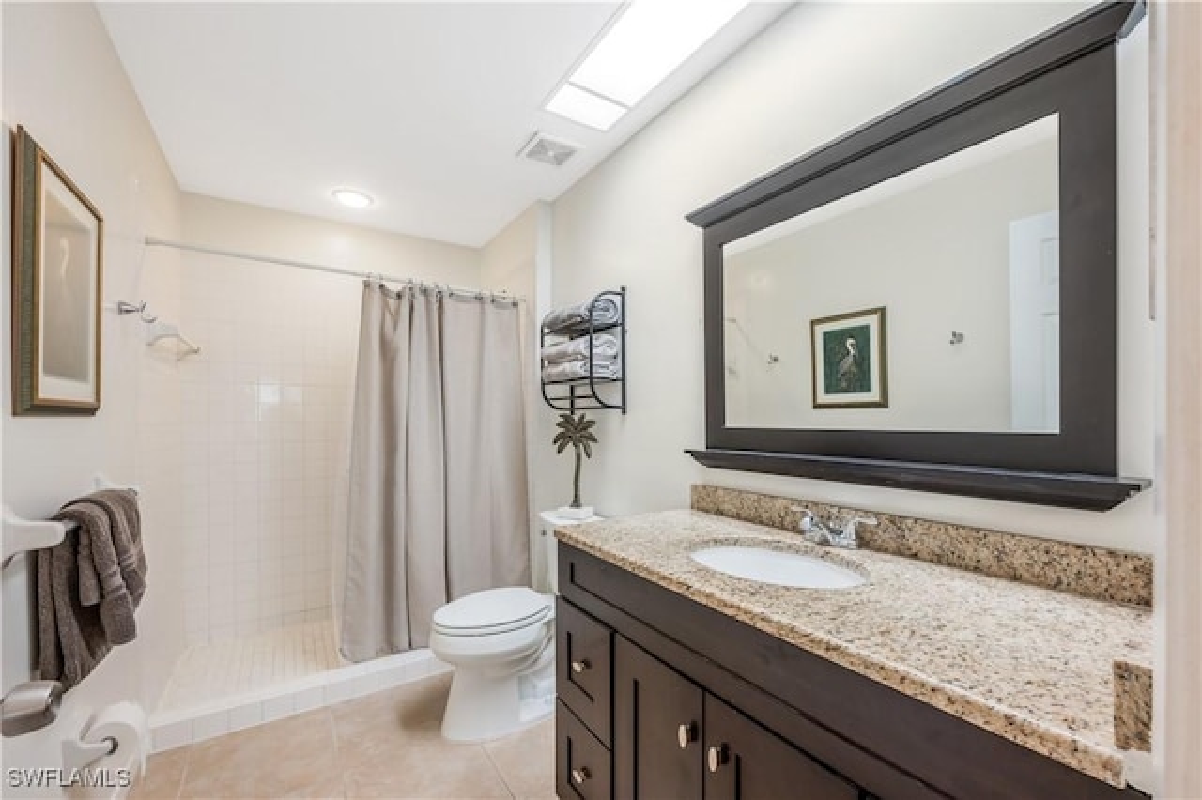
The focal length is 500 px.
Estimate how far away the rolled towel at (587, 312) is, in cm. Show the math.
Endpoints: (541, 323), (621, 310)
Physical span: about 33.0 cm
Span in the image = sqrt((621 - 541)^2 + (323 - 310)^2) = 81 px
Depth = focal length * physical span / span in the image = 500 * 33.0 / 81 = 203.7 cm
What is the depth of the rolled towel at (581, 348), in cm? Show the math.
Endpoints: (540, 351), (620, 344)
Physical span: about 32.4 cm
Span in the image = sqrt((620 - 540)^2 + (351 - 344)^2) = 80 px
Depth = focal length * physical span / span in the image = 500 * 32.4 / 80 = 202.5 cm
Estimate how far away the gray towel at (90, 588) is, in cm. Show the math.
Endpoints: (78, 497), (78, 685)
Physical span: about 37.4 cm
Span in the image = 685 - 497 = 188 px
Depth = focal length * physical span / span in the image = 500 * 37.4 / 188 = 99.5 cm
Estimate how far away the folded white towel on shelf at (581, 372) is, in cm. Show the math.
Endpoints: (542, 372), (620, 369)
Physical span: about 31.6 cm
Span in the image = sqrt((620 - 542)^2 + (372 - 369)^2) = 78 px
Depth = focal length * physical span / span in the image = 500 * 31.6 / 78 = 202.6 cm
